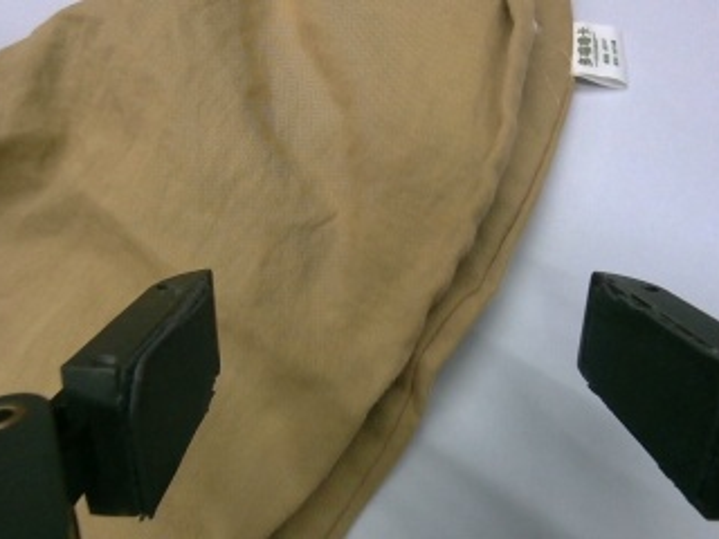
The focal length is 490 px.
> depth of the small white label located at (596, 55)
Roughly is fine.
16 centimeters.
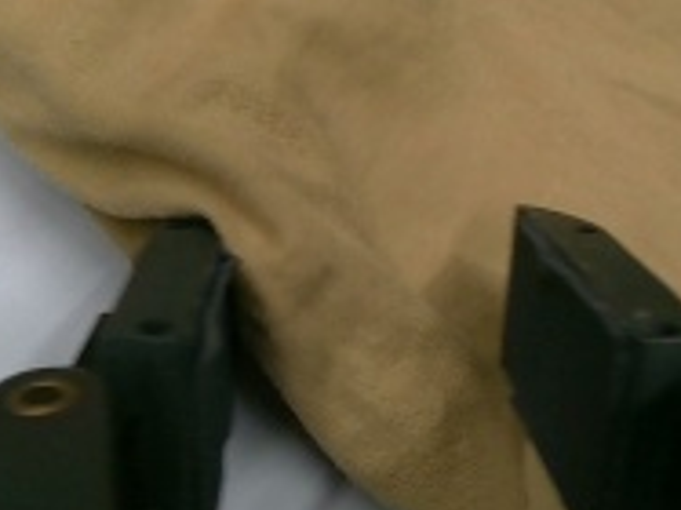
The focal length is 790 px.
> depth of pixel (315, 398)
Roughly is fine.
10 centimeters.
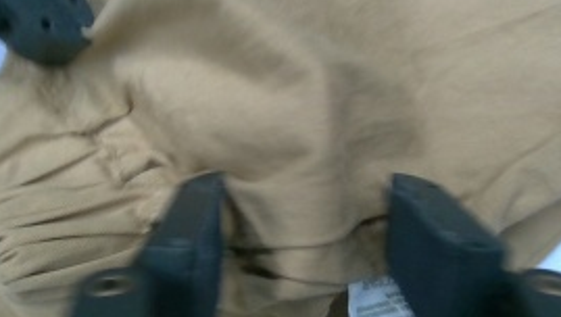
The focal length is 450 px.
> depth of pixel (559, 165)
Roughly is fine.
13 centimeters.
